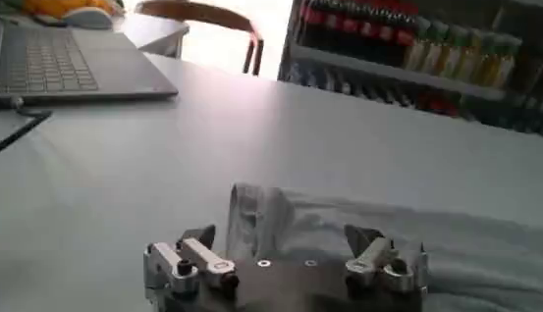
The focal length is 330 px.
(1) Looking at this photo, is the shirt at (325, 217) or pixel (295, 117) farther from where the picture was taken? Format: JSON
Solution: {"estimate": "pixel (295, 117)"}
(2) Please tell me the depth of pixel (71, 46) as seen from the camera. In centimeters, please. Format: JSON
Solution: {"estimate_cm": 53.8}
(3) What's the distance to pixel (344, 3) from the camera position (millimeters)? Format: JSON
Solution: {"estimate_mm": 1240}
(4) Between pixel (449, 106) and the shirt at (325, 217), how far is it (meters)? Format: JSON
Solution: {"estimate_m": 1.369}
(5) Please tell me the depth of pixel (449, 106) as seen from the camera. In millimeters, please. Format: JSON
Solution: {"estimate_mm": 1426}
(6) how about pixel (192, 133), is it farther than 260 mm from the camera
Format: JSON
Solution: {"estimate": true}
